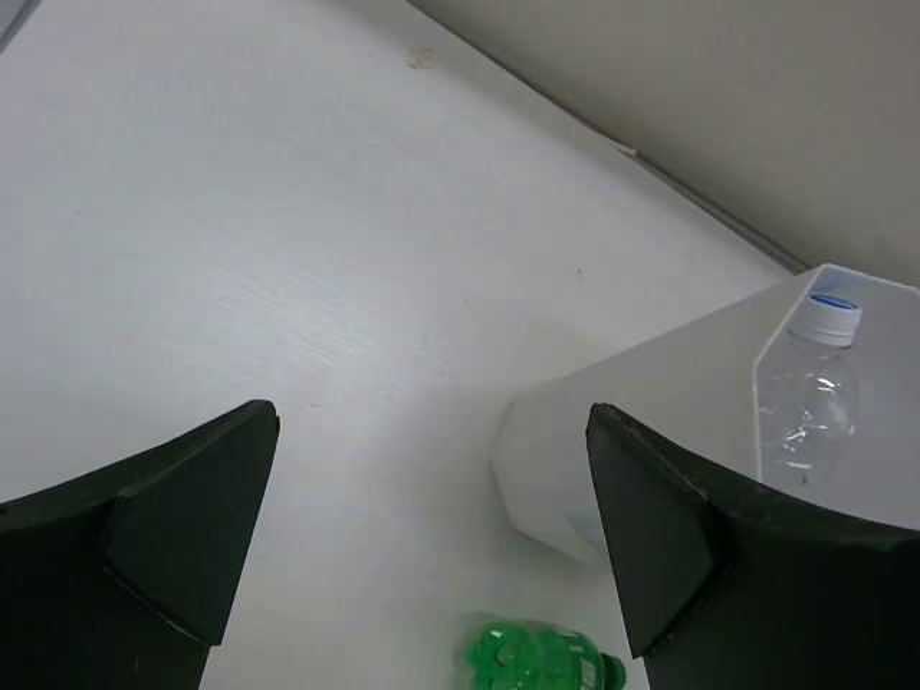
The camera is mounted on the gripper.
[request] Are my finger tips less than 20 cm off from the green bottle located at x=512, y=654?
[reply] No.
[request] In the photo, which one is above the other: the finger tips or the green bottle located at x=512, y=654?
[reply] The finger tips.
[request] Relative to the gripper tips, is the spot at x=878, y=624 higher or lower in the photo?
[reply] Lower.
